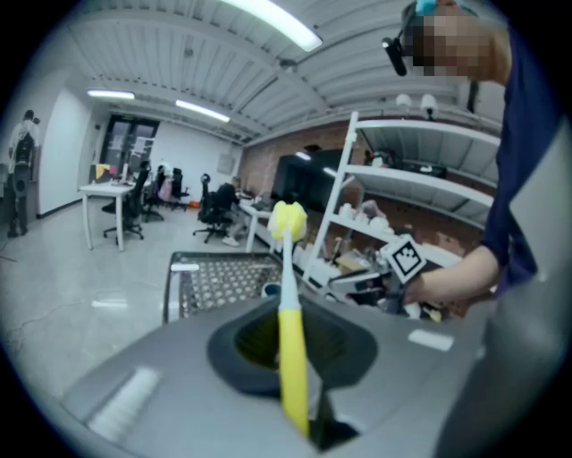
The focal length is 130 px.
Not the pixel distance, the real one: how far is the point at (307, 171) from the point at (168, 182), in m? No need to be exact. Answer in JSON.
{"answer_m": 2.6}
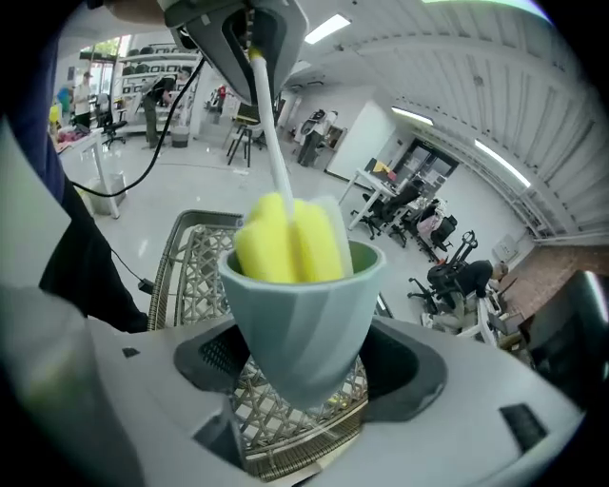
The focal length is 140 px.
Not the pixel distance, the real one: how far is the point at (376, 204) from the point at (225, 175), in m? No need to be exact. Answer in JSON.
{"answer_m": 2.2}
